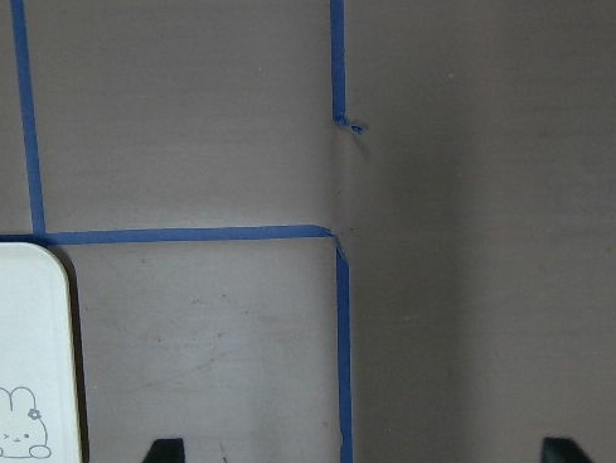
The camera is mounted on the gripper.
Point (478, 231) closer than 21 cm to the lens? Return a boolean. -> false
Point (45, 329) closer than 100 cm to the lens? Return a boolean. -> true
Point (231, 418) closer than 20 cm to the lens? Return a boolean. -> false
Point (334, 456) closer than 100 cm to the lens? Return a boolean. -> true
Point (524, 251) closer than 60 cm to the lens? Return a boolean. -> true
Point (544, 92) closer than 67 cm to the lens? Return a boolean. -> true
